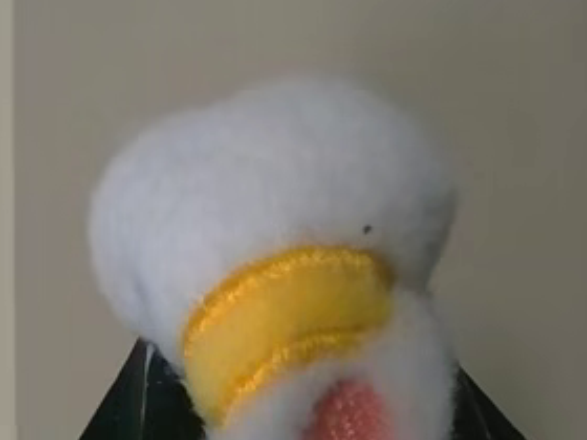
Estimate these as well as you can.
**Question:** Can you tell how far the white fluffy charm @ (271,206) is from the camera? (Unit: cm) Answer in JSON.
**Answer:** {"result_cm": 6}

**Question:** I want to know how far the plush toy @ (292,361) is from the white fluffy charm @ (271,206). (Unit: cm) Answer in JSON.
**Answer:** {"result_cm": 1}

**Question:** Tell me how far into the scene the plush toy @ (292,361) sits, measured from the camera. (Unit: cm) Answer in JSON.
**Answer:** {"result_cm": 6}

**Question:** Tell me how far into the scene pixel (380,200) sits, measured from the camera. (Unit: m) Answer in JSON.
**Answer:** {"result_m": 0.07}

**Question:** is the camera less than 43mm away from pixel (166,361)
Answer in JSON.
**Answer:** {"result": false}

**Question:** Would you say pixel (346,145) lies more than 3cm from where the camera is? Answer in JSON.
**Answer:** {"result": true}

